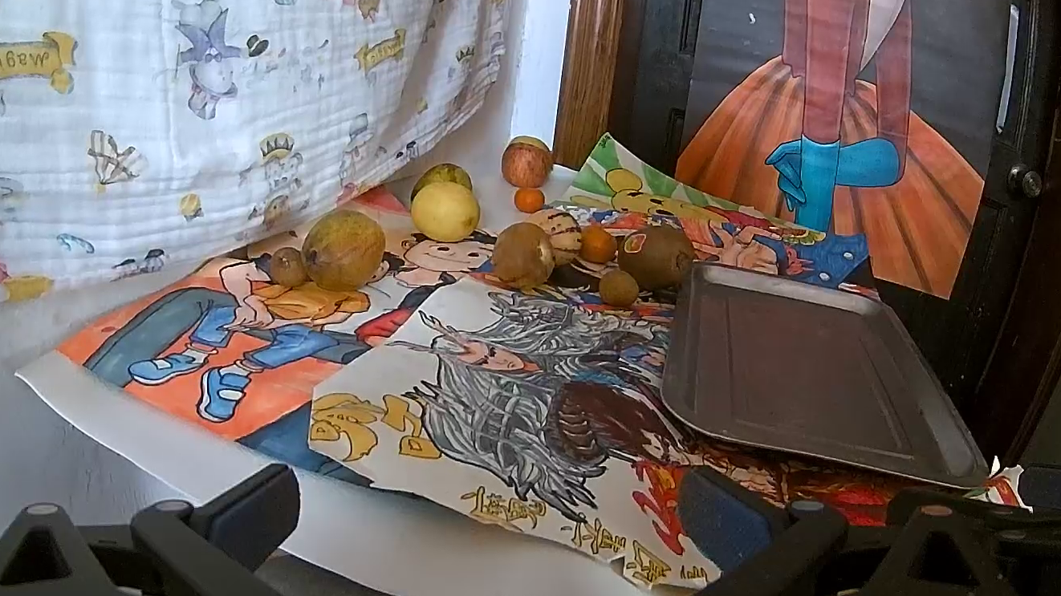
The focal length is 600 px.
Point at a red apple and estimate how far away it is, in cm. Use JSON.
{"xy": [526, 160], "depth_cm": 75.0}
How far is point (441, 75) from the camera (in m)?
0.573
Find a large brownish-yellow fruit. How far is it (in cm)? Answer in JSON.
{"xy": [342, 249], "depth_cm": 36.7}
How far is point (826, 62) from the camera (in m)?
0.834
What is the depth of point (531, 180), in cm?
75.8
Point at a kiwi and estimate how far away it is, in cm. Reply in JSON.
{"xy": [655, 253], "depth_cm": 45.0}
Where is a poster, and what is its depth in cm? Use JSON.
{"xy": [862, 34], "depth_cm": 78.8}
